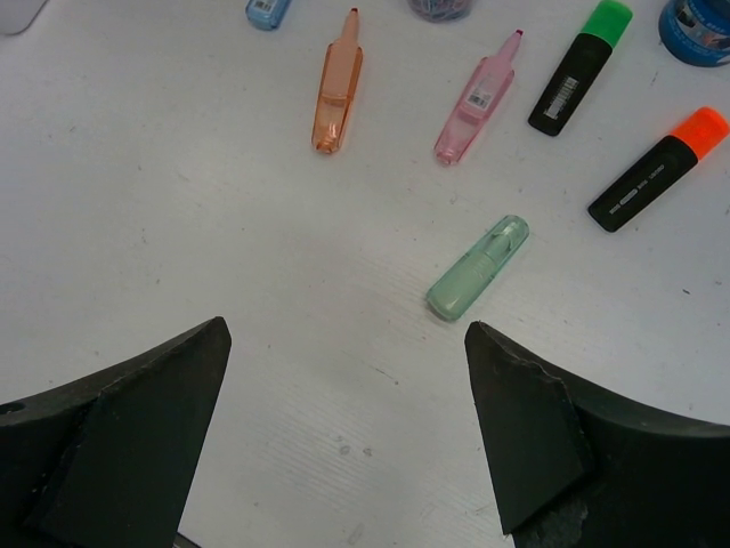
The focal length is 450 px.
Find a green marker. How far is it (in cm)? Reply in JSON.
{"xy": [478, 268], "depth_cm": 29.4}
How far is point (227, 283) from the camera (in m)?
0.317
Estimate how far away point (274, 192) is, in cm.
32.6
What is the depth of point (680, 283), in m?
0.295
